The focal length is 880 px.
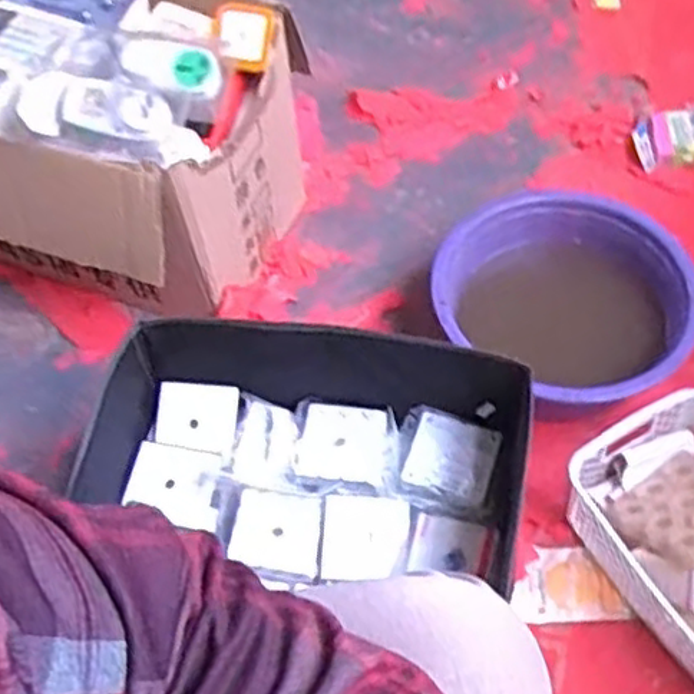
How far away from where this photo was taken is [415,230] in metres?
1.212

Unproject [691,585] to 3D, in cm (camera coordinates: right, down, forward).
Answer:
(32.6, 22.6, 79.3)

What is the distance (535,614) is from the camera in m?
0.859

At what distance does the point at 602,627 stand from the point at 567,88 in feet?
2.760

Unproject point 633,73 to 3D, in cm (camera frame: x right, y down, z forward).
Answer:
(43.8, -40.5, 140.6)

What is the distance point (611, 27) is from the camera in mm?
1443

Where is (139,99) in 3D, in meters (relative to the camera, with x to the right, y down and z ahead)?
(-0.203, -0.236, 0.924)

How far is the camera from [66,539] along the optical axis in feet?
0.985

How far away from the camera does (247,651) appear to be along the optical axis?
328mm

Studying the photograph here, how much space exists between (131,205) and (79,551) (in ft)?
2.247

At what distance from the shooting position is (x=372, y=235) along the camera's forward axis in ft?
4.017

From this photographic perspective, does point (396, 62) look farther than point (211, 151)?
Yes

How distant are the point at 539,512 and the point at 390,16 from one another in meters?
0.954

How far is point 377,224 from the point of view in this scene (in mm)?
1238

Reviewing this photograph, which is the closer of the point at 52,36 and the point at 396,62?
the point at 52,36

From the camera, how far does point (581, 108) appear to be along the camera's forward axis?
1325 mm

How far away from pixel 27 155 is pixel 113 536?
73.4 cm

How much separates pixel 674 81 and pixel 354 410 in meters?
0.784

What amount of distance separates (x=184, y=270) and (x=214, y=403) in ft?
0.677

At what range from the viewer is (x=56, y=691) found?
0.261 meters
